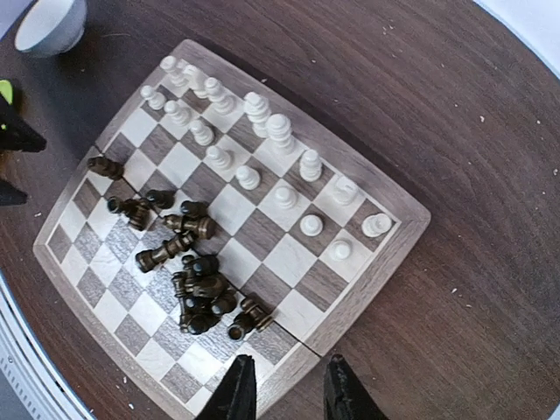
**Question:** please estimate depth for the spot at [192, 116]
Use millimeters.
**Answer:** 245

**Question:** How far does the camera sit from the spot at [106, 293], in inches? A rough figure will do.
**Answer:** 9

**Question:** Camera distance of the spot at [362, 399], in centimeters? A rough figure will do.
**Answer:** 6

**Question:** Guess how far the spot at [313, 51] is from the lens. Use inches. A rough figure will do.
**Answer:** 11

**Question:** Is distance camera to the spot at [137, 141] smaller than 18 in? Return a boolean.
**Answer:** true

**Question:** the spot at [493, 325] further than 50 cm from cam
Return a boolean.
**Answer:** false

